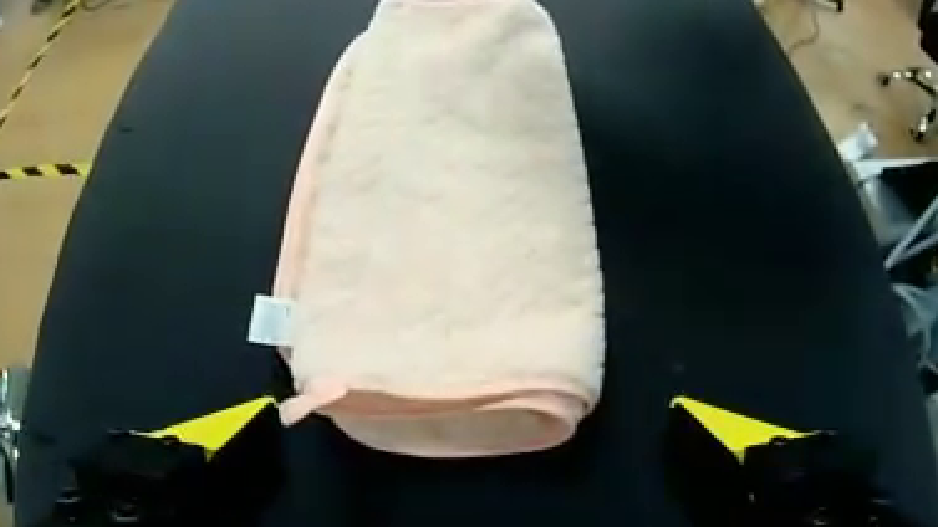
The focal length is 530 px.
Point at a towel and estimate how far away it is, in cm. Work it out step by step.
Position in the image: (446, 217)
Edge pixels: (284, 224), (593, 224)
Size in pixels = 593 - 284 = 309 px
Physical size ~ 19.6 cm
Distance from the camera = focal length * physical size / size in pixels = 530 * 19.6 / 309 = 33.6 cm
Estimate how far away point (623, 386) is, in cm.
29.4
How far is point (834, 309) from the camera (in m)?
0.319
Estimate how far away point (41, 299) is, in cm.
98.0
